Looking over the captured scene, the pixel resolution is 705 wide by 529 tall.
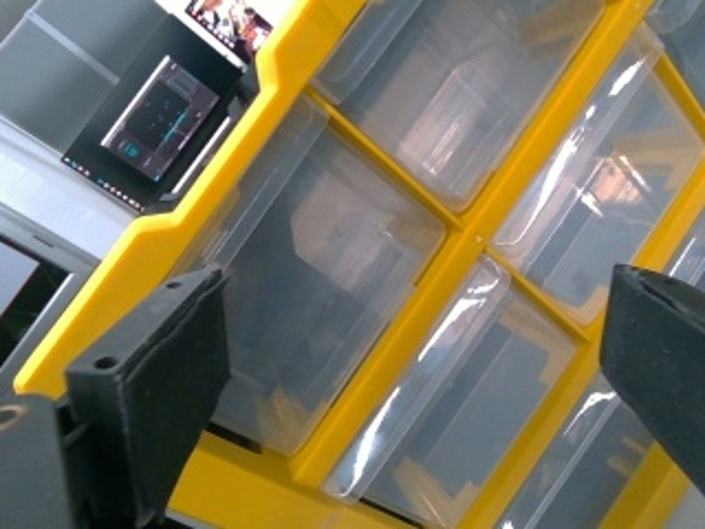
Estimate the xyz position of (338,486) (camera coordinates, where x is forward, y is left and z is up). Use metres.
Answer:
(0.190, 0.006, -0.088)

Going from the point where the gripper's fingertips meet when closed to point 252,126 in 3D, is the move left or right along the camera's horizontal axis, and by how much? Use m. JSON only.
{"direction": "left", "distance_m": 0.044}

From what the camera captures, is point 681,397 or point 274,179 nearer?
point 681,397

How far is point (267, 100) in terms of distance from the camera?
14.9 centimetres

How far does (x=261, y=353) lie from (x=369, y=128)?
92mm

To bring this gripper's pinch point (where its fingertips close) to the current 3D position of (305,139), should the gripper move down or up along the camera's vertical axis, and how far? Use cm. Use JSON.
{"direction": "up", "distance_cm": 4.8}

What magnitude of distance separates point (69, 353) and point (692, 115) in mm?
281

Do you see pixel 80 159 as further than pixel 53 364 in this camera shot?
Yes

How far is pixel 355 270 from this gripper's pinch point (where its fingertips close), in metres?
0.073

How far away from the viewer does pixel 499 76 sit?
0.619ft

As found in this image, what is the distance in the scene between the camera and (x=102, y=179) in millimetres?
1328

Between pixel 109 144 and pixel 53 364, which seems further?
pixel 109 144

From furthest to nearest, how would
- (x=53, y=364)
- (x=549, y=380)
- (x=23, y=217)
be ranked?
(x=23, y=217) → (x=549, y=380) → (x=53, y=364)

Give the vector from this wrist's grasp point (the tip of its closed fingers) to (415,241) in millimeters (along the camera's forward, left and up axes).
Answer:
(78, -12, 17)

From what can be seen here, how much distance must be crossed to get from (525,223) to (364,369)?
90 millimetres

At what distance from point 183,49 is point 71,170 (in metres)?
0.454

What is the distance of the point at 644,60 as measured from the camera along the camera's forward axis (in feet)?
0.663

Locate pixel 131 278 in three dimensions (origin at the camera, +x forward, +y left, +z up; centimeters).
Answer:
(14.6, 6.7, -0.4)

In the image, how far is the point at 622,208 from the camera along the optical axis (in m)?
0.226

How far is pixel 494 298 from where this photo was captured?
7.83 inches

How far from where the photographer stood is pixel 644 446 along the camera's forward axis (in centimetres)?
27.0

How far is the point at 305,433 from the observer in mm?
190

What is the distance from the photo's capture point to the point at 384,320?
0.193m

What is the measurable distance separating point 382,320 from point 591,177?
4.59 inches

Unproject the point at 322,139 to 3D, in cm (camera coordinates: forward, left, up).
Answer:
(16.9, 1.0, 4.4)

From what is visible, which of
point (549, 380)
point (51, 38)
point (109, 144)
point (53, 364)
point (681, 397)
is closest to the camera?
point (681, 397)

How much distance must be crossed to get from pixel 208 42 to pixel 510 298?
1.382 meters
